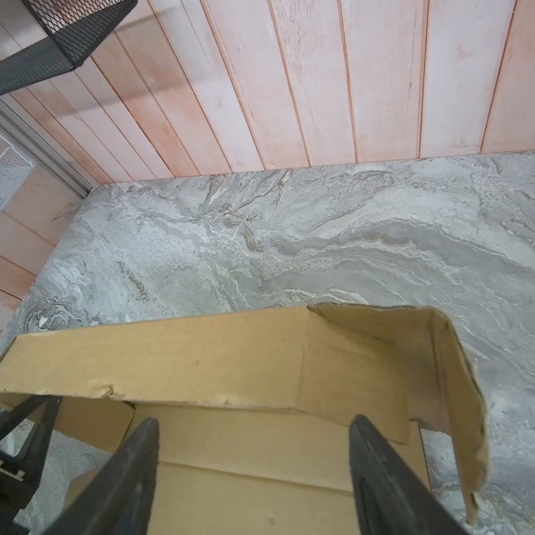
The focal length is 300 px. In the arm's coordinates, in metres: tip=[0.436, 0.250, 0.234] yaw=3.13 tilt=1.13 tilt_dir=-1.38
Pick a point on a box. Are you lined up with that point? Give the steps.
Box: pixel (253, 385)
Going straight down, the gripper lands at: (348, 467)
Error right in the picture ≈ -0.010 m
Error up in the picture ≈ 0.021 m
Picture right, in the arm's axes = (cos(yaw), sin(yaw)) = (cos(3.13), sin(3.13)) = (-1.000, 0.012)
Picture up, in the arm's axes = (-sin(yaw), cos(yaw)) = (-0.012, -1.000)
Move = error right × picture right + error up × picture up = -0.010 × (-1.000, 0.012) + 0.021 × (-0.012, -1.000) = (0.010, -0.021) m
Target = tip + move = (0.436, 0.250) + (0.010, -0.021) = (0.446, 0.229) m
Length of the move = √(0.010² + (-0.021)²) = 0.023 m
Lined up (within 0.02 m)? 0.023 ≥ 0.02, so no
